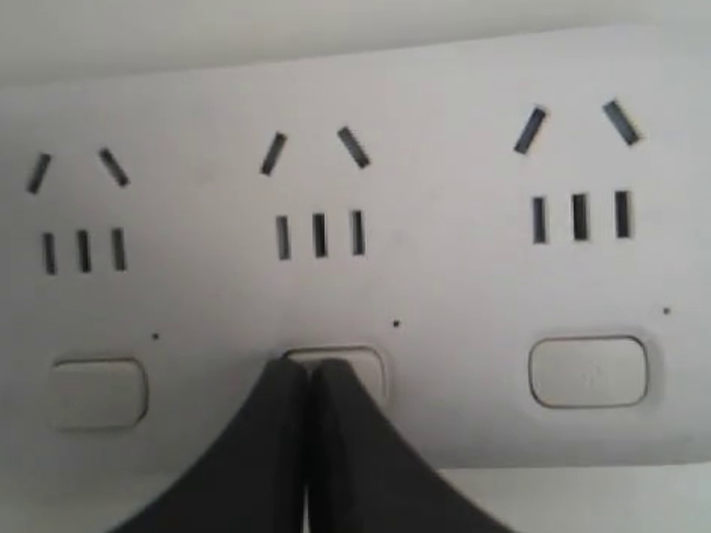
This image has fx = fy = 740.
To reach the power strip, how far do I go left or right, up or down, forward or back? Right 3.5cm, then up 3.5cm, then forward 1.2cm
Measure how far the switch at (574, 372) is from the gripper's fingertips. 4.4cm
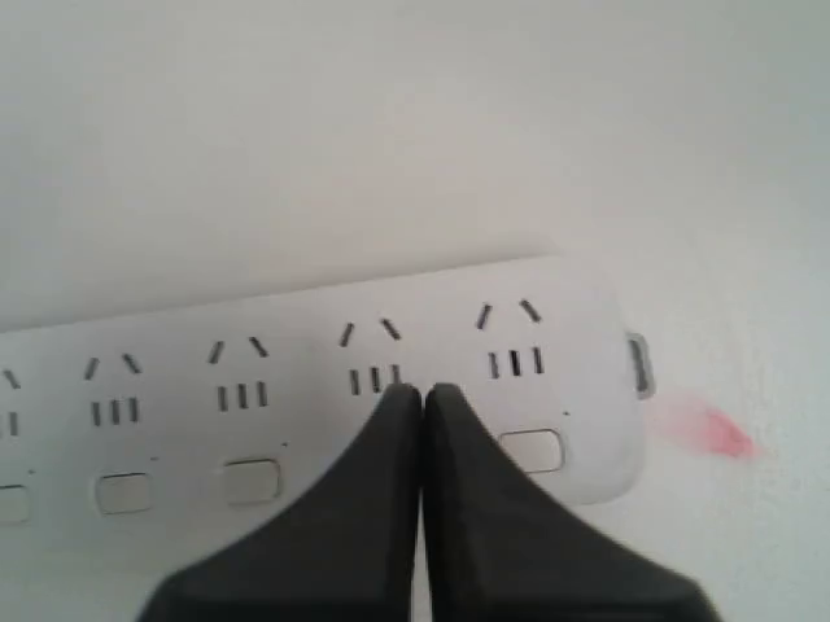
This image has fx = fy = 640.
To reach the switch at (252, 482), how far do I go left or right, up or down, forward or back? Left 5.0cm, then down 5.1cm, then forward 6.1cm
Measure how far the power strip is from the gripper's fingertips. 11.3cm
